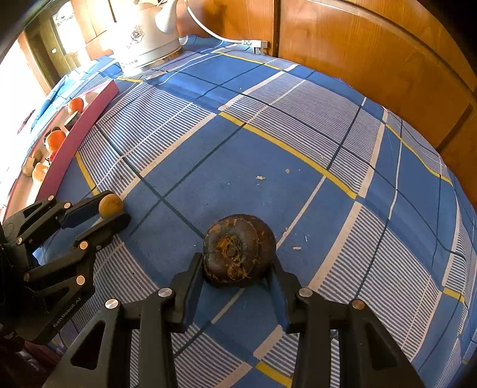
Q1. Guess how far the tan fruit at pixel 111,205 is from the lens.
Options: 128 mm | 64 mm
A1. 128 mm

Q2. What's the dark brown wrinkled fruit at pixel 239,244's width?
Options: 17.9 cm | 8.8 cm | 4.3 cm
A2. 4.3 cm

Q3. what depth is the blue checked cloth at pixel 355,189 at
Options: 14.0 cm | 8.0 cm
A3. 14.0 cm

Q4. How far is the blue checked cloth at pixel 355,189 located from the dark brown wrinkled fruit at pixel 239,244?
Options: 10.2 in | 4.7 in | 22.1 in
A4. 4.7 in

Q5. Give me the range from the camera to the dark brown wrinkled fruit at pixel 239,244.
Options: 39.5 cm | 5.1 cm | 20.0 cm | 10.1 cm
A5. 10.1 cm

